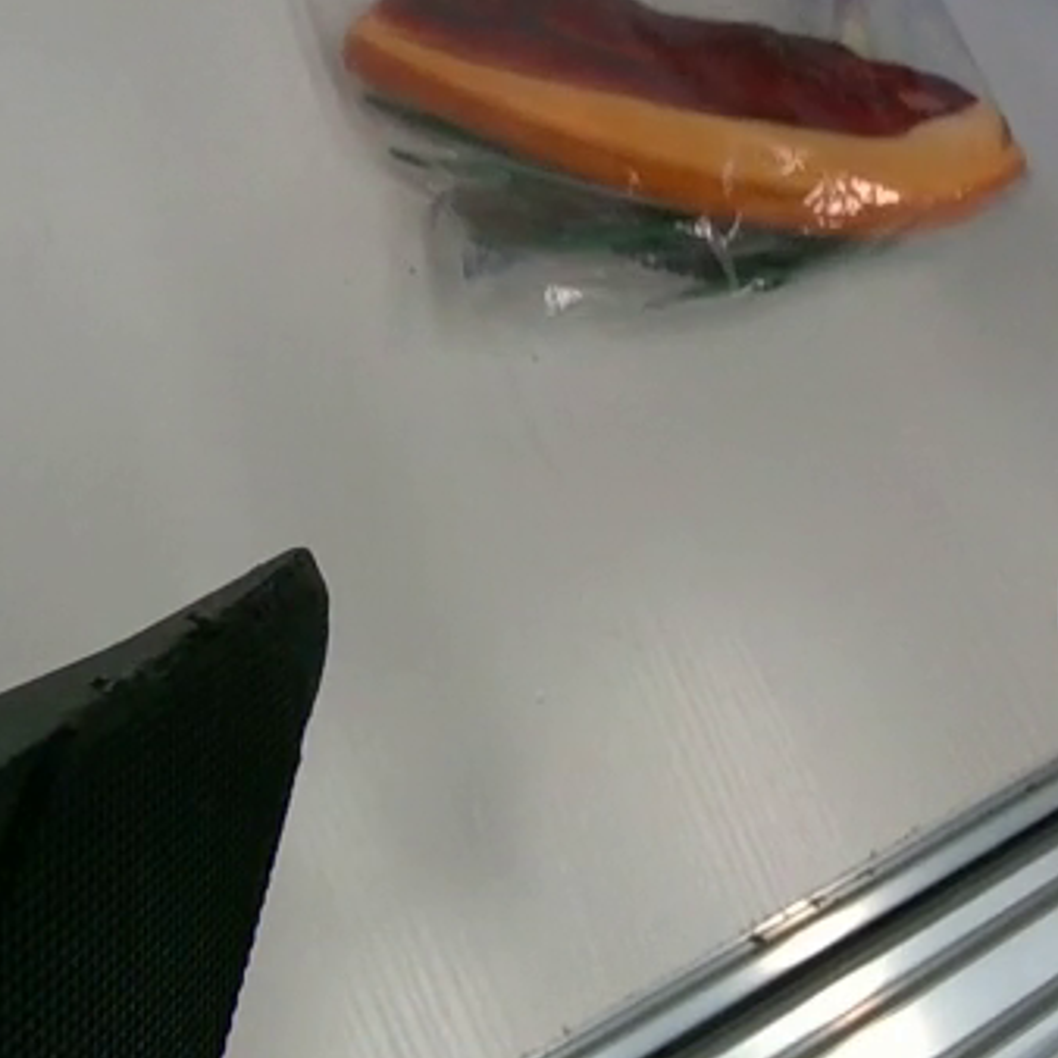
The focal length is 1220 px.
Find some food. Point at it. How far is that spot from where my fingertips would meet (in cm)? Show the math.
Where the fingertips would meet: at (682, 551), depth: about 14.9 cm
Food: at (727, 120), depth: about 43.9 cm
Ahead = object depth - fingertip depth = 43.9 - 14.9 = 29.0 cm
Right of the fingertips: about 1.3 cm
Down from the fingertips: about -12.0 cm
Distance = sqrt(ahead^2 + right^2 + down^2) = sqrt(29.0^2 + 1.3^2 + (-12.0)^2) = 31.4 cm
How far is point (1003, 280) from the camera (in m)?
0.526
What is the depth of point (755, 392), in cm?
46.8
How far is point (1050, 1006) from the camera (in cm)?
43.2
